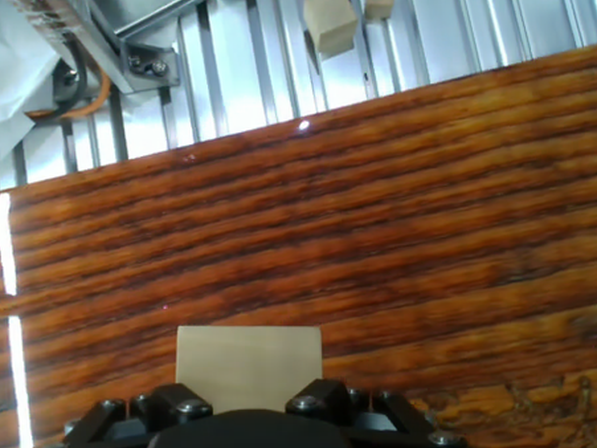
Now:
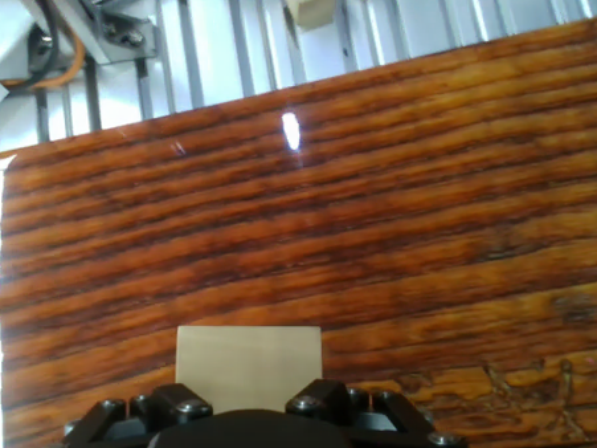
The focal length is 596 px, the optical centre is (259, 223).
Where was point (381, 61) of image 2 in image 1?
[402, 86]
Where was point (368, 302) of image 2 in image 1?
[393, 326]
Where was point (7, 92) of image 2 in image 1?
[33, 123]
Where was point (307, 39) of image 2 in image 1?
[329, 64]
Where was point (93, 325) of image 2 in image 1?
[128, 352]
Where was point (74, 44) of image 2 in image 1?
[100, 77]
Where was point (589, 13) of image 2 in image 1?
out of view
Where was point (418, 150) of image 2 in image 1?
[440, 175]
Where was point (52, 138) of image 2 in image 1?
[79, 167]
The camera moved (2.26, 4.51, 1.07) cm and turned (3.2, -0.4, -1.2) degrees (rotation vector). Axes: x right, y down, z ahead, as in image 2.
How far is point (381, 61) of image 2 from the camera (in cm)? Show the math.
Same point in image 1: (402, 86)
Lens distortion: small
With the camera's turn undone = (402, 86) rotated by (-3.2, 0.4, 1.2) degrees = (407, 123)
Disparity in y = 123 - 61 = 62 px
Pixels from centre = 123 - 223 = -100 px
Depth = (focal length · move down - pixels from centre · move ahead) / disparity = (596 · 4.51 - (-100) · 1.07) / 62 = (2687.96 - (-107)) / 62 = 2794.96 / 62 = 45.1 cm
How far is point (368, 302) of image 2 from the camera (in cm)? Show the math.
Same point in image 1: (393, 326)
Lens distortion: small
With the camera's turn undone = (393, 326) rotated by (-3.2, 0.4, 1.2) degrees = (396, 364)
Disparity in y = 364 - 302 = 62 px
Pixels from centre = 364 - 223 = 141 px
Depth = (focal length · move down - pixels from centre · move ahead) / disparity = (596 · 4.51 - 141 · 1.07) / 62 = (2687.96 - 150.87) / 62 = 2537.09 / 62 = 40.9 cm
